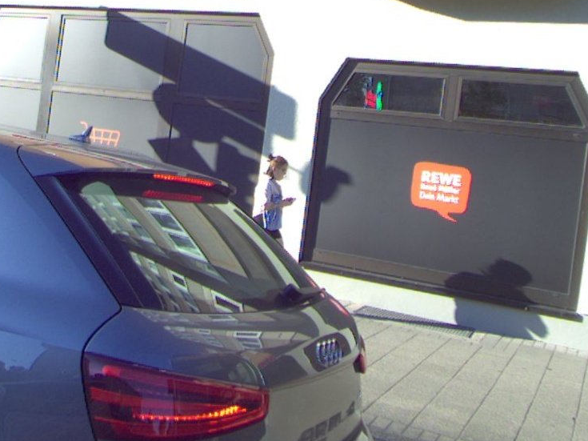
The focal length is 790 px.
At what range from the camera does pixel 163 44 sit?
1039 cm

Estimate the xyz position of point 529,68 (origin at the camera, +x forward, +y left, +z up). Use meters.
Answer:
(8.92, -2.44, 1.58)

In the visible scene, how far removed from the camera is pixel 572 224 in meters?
8.90

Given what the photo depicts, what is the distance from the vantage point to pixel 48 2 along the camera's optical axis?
1094 centimetres

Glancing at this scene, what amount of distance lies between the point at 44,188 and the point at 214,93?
8257mm

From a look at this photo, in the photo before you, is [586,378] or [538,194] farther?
[538,194]

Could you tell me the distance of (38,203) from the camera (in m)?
2.00

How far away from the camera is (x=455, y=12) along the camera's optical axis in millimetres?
9147

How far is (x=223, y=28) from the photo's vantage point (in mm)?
10104

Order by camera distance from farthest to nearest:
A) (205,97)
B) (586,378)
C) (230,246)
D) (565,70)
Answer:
(205,97), (565,70), (586,378), (230,246)

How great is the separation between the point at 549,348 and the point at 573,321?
377 millimetres

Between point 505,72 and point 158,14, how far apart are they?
4432mm

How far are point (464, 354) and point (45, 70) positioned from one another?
6.91m

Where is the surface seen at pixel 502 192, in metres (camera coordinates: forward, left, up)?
(9.12, -2.19, 0.32)

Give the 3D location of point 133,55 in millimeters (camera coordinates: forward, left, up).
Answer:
(10558, 2207, 2180)

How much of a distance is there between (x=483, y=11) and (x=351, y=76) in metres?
1.59

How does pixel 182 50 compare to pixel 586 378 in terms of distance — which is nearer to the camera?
pixel 586 378

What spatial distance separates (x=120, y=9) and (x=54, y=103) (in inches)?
64.8

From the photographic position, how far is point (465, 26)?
9.12 metres

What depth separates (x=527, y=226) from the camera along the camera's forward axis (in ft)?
29.6

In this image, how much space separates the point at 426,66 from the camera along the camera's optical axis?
30.5ft

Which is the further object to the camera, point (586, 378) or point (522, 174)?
point (522, 174)

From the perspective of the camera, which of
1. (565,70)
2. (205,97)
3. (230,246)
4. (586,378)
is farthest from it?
(205,97)
